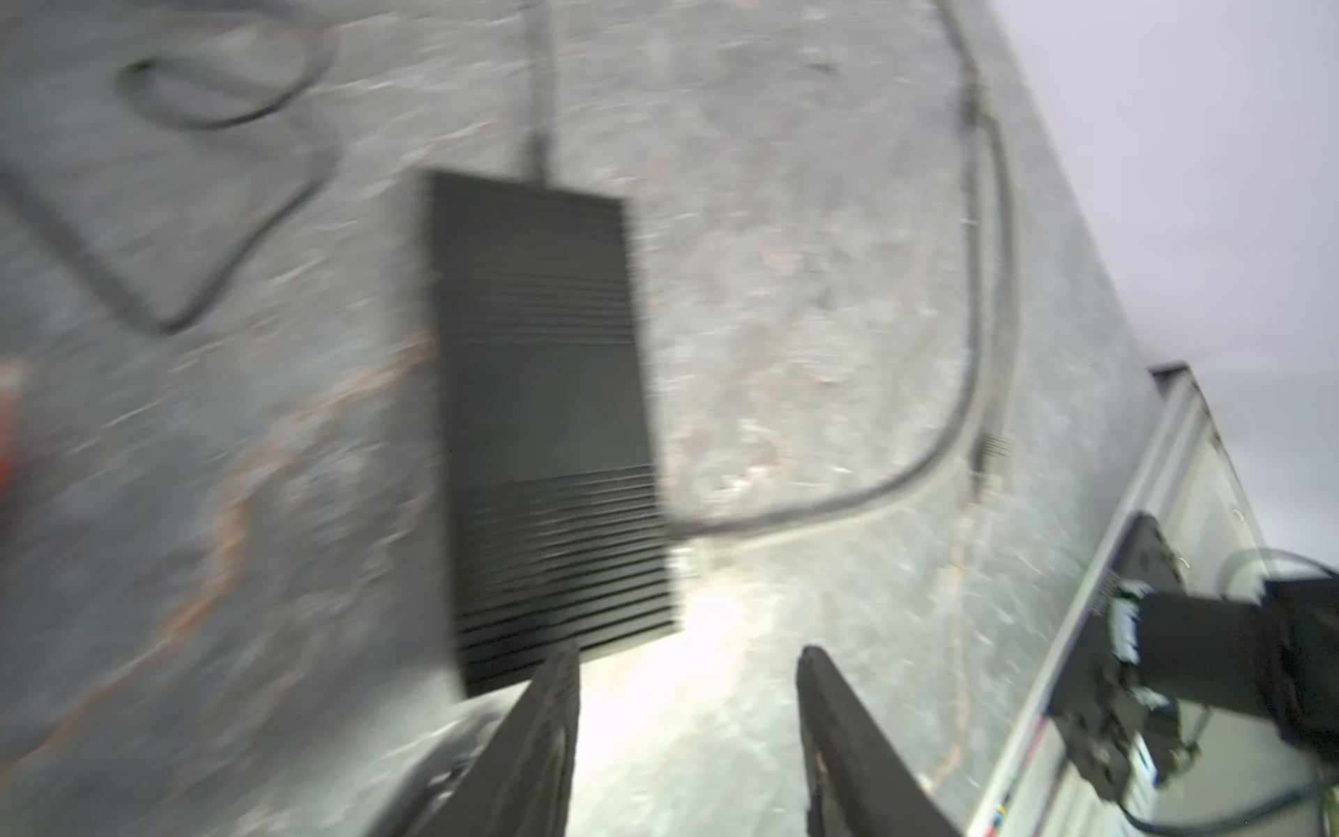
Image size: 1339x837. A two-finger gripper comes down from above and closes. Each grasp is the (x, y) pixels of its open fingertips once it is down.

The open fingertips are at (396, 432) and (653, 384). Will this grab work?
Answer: Yes

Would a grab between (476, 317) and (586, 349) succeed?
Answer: No

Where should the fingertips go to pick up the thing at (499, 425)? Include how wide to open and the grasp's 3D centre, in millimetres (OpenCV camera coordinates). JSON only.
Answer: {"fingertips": [[395, 431], [657, 413]], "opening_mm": 88, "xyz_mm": [-46, 3, 162]}

